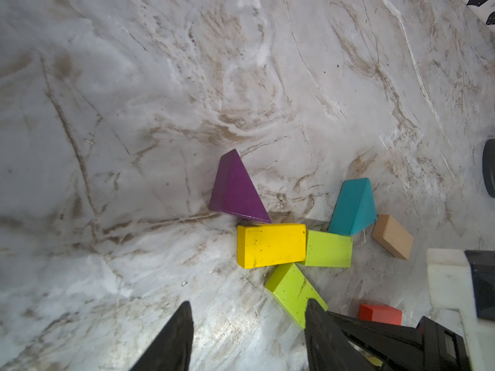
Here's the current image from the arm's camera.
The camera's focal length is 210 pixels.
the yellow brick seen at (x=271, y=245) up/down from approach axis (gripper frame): Down: 2.4 cm.
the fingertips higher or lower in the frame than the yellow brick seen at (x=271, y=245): Lower.
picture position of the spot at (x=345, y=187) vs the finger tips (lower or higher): Higher.
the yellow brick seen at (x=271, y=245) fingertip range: 7.5 cm.
